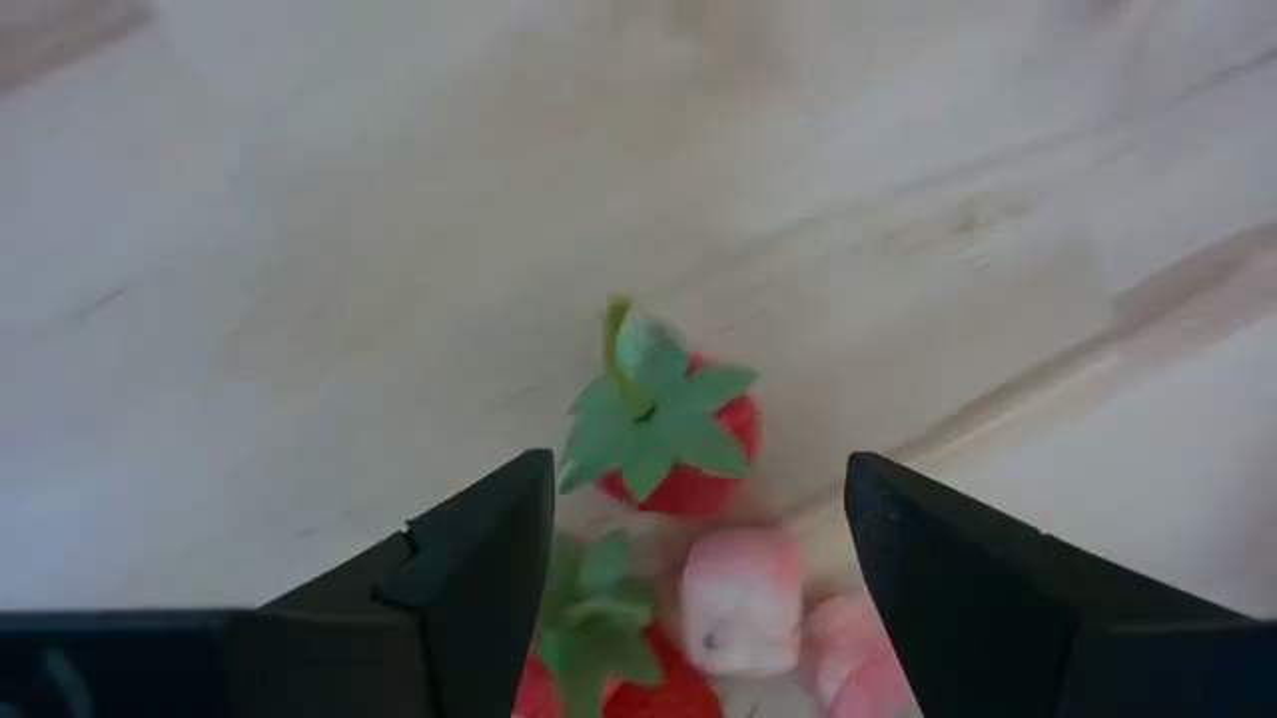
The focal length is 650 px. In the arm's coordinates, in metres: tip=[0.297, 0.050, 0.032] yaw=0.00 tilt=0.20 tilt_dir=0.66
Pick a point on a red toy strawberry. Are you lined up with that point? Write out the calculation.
Red toy strawberry: pixel (663, 441)
Where the gripper would land: (665, 417)
Gap right in the image ≈ -0.007 m
Gap up in the image ≈ 0.006 m (measured parallel to the ground, though from here the point appears below the landing spot)
Image right, in the arm's axes = (cos(yaw), sin(yaw)) = (cos(0.00), sin(0.00)) = (1.000, 0.000)
Image up, in the arm's axes = (-sin(yaw), cos(yaw)) = (0.000, 1.000)
Move = gap right × image right + gap up × image up = -0.007 × (1.000, 0.000) + 0.006 × (0.000, 1.000) = (-0.007, 0.006) m
Target = tip + move = (0.297, 0.050) + (-0.007, 0.006) = (0.290, 0.056) m
Distance to move = √((-0.007)² + 0.006²) = 0.009 m
Lined up (within 0.02 m)? 0.009 < 0.02, so yes
